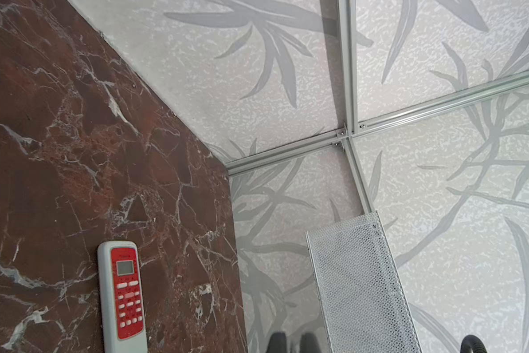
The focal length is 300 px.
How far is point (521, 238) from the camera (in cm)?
71.2
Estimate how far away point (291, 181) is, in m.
0.889
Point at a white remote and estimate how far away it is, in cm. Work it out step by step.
Position in the image: (123, 315)
Endpoints: (101, 309), (143, 305)
Apparent span = √((143 - 101)² + (309 - 305)²) = 42 px
Physical span ≈ 4.8 cm
Distance from the camera = focal length × physical span / apparent span = 300 × 4.8 / 42 = 34.3 cm
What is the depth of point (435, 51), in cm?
70.0
